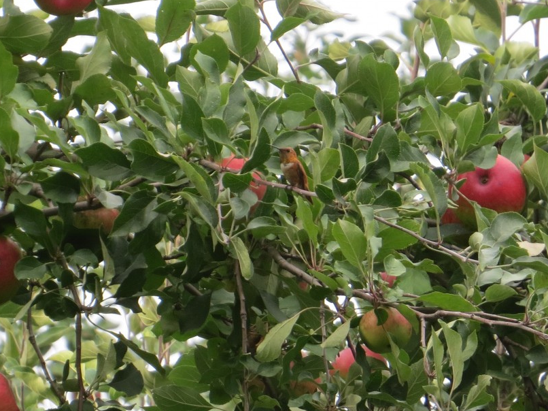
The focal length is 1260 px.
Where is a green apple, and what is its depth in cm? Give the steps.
Position in the image: (384, 330)
Edges: (359, 331), (411, 329)
Size in pixels = √((411 − 359)² + (331 − 329)²) = 52 px
True size ≈ 5.7 cm
Depth = focal length × true size ÷ size in pixels = 1260 × 5.7 ÷ 52 = 138.1 cm
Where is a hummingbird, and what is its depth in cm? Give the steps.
Position in the image: (293, 169)
Edges: (282, 148), (311, 201)
Size in pixels = √((311 − 282)² + (201 − 148)²) = 60 px
True size ≈ 6.4 cm
Depth = focal length × true size ÷ size in pixels = 1260 × 6.4 ÷ 60 = 134.4 cm
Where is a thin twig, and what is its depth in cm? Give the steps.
Position in the image: (427, 241)
Edges: (374, 216), (478, 262)
Size in pixels = √((478 − 374)² + (262 − 216)²) = 114 px
True size ≈ 12.0 cm
Depth = focal length × true size ÷ size in pixels = 1260 × 12.0 ÷ 114 = 132.6 cm
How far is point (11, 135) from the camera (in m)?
1.230
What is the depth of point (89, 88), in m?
1.350
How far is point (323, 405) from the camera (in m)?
1.345
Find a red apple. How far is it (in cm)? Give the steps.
Position in the image: (491, 190)
Edges: (454, 210), (522, 175)
Size in pixels = √((522 − 454)² + (210 − 175)²) = 76 px
True size ≈ 9.1 cm
Depth = focal length × true size ÷ size in pixels = 1260 × 9.1 ÷ 76 = 150.9 cm
